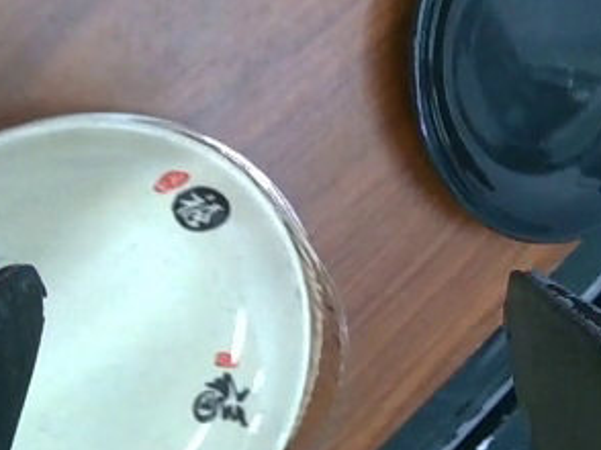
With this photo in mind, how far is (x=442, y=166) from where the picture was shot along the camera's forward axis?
0.948 feet

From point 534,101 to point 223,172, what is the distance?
142 mm

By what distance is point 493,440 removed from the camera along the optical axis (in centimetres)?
35.3

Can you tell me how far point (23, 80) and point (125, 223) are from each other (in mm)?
53

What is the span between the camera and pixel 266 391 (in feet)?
0.902

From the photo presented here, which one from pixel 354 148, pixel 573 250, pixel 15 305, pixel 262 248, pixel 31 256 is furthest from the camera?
pixel 573 250

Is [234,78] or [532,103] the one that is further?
[532,103]

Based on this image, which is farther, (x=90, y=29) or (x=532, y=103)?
(x=532, y=103)

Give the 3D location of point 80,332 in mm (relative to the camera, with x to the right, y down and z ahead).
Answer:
(-66, 32, 245)

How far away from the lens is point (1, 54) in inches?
9.13

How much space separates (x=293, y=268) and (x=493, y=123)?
0.347 ft

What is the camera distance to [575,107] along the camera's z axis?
326 mm

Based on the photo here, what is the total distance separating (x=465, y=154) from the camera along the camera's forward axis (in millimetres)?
296

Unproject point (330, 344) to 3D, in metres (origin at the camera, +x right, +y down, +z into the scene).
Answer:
(0.011, 0.044, 0.305)

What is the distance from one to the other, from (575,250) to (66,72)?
233 mm

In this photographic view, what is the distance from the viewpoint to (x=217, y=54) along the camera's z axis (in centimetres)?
26.1

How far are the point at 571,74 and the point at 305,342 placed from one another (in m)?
0.157

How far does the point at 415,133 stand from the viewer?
302 millimetres

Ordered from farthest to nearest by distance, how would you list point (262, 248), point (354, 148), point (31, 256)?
point (354, 148) → point (262, 248) → point (31, 256)

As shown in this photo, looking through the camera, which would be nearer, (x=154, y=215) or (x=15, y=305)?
(x=15, y=305)

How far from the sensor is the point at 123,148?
8.99 inches

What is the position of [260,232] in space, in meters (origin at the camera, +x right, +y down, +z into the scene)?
(-0.013, 0.002, 0.257)

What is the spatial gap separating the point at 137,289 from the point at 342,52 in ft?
0.354
